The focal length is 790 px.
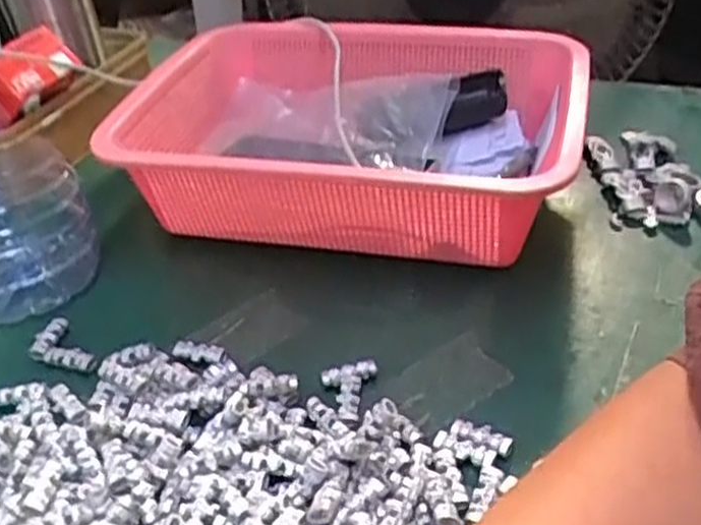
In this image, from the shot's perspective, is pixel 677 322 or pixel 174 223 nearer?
pixel 677 322

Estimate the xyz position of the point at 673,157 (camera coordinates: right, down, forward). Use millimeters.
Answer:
(230, -75, 566)

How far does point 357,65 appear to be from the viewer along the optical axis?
582 mm

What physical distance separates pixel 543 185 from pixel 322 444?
0.600ft

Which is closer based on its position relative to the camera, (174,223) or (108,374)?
(108,374)

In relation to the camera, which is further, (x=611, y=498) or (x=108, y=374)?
(x=108, y=374)

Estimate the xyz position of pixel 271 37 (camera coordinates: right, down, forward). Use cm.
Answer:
(-6.1, -17.4, 61.2)

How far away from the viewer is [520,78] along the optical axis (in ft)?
1.792

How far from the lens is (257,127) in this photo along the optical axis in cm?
58.0

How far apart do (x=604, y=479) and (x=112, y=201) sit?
1.463ft

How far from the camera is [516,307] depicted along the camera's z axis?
0.460 metres

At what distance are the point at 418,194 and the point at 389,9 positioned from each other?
348mm

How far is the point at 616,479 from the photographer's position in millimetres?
277

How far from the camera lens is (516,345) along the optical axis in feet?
1.420

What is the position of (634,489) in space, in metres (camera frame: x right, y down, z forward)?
(0.098, 0.079, 0.274)

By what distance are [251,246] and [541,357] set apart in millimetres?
204

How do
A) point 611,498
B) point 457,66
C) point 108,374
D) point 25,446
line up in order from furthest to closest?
1. point 457,66
2. point 108,374
3. point 25,446
4. point 611,498

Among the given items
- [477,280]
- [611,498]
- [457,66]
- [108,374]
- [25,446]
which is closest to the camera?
[611,498]

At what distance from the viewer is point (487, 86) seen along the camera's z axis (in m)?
0.569

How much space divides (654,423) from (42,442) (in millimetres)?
277

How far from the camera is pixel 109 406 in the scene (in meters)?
0.413

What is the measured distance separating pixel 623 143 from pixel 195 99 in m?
0.302

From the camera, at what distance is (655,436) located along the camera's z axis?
29.0 centimetres
